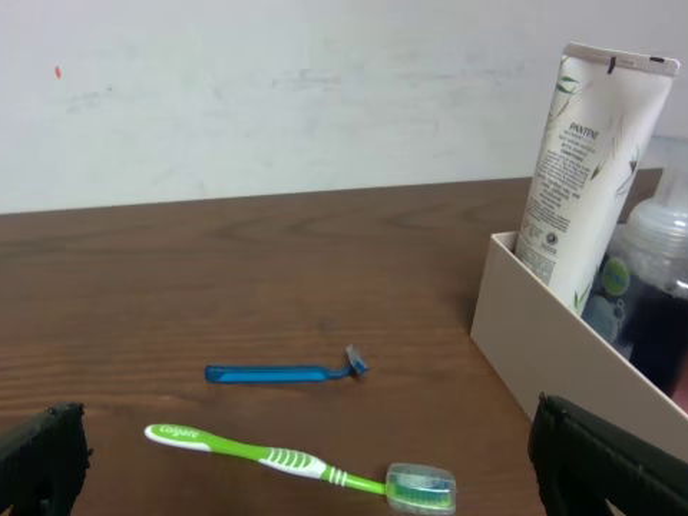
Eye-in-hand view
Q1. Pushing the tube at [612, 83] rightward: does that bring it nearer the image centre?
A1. no

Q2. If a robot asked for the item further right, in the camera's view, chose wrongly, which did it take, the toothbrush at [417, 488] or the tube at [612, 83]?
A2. the toothbrush

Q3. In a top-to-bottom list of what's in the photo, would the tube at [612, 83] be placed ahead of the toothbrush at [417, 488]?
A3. yes

